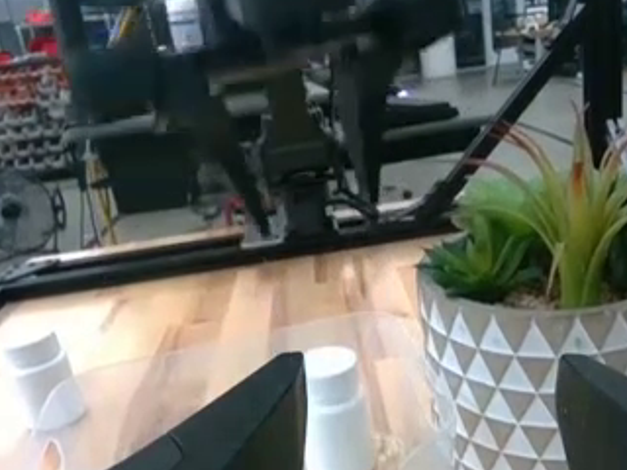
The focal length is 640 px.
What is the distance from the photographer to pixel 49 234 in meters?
3.733

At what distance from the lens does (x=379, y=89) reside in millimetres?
314

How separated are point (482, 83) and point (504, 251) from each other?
3737 millimetres

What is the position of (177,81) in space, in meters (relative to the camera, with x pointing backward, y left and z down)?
(-0.284, 0.058, -0.066)

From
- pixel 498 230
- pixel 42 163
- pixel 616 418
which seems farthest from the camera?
pixel 42 163

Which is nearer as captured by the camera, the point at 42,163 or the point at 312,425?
the point at 312,425

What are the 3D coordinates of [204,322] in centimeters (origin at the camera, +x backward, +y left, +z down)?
(-64.5, 10.7, 8.8)

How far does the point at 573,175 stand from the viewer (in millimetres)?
261

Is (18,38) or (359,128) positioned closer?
(359,128)

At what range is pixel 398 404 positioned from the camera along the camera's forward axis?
1.391 feet

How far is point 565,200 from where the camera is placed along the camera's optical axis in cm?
26.5

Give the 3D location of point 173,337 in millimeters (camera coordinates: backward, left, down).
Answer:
(-622, 133, 100)

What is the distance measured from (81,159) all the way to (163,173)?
175mm

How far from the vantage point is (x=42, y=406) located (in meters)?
0.488

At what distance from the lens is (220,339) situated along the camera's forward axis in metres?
0.602

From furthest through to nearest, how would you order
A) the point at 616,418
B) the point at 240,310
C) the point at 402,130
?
1. the point at 402,130
2. the point at 240,310
3. the point at 616,418

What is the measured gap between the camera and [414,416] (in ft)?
1.340

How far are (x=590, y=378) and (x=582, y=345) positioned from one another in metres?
0.188

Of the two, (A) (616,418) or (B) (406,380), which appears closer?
(A) (616,418)

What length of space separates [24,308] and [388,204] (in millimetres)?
461

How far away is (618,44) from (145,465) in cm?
79.3

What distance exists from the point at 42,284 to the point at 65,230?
10.444 ft

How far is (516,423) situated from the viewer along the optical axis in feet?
0.929
